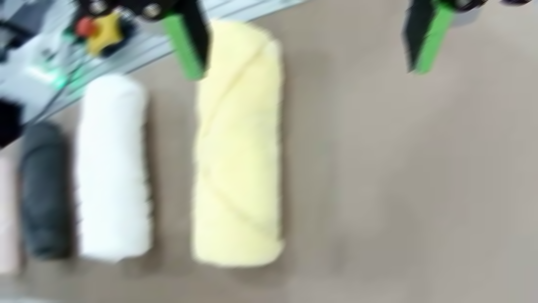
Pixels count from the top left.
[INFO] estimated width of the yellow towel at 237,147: 75 millimetres
